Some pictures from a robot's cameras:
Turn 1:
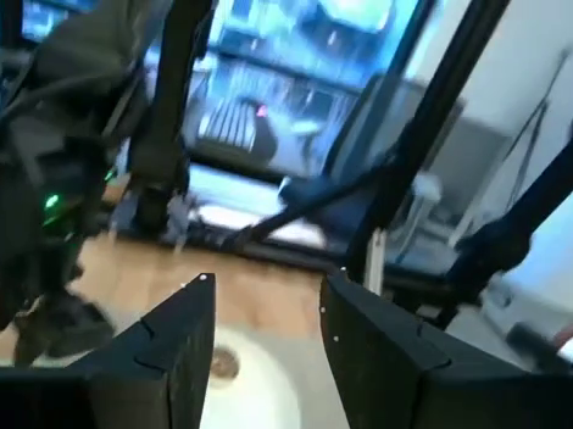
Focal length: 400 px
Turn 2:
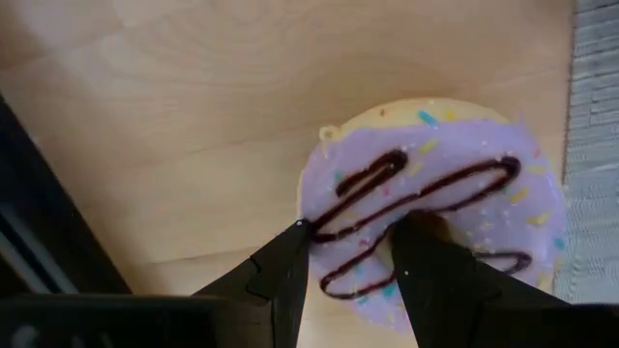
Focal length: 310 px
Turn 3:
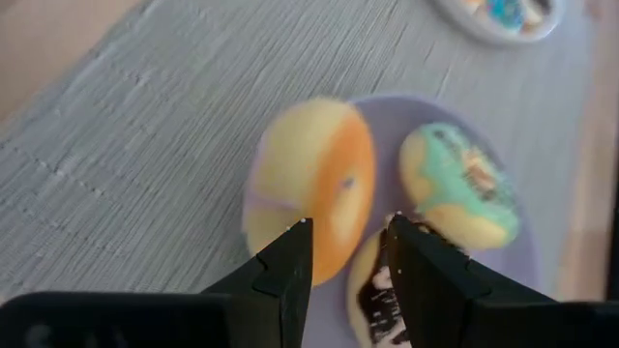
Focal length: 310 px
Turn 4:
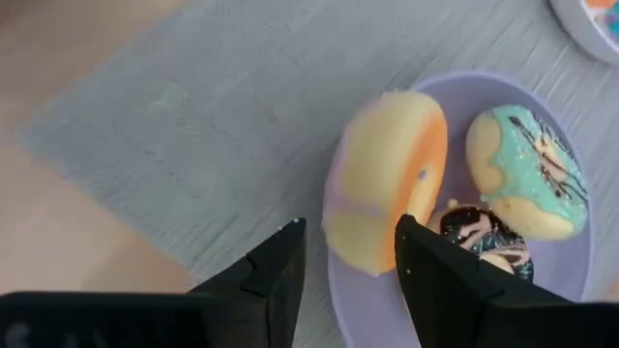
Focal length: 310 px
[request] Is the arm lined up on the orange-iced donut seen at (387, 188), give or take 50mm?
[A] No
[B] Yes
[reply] [B]
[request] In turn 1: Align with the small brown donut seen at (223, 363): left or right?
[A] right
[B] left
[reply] [B]
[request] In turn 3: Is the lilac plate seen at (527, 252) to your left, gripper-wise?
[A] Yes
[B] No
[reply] [B]
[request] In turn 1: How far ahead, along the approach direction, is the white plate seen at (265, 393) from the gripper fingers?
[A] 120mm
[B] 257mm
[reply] [B]
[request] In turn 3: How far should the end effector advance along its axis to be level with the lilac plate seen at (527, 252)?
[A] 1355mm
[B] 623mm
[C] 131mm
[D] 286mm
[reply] [C]
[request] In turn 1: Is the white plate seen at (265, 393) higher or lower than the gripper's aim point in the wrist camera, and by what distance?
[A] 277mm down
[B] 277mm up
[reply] [A]
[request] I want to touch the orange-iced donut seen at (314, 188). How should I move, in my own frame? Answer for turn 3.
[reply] 9mm left, 9mm up and 17mm forward
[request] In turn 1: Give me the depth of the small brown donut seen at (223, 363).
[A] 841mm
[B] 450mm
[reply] [B]
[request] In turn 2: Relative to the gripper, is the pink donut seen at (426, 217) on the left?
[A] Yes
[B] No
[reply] [B]
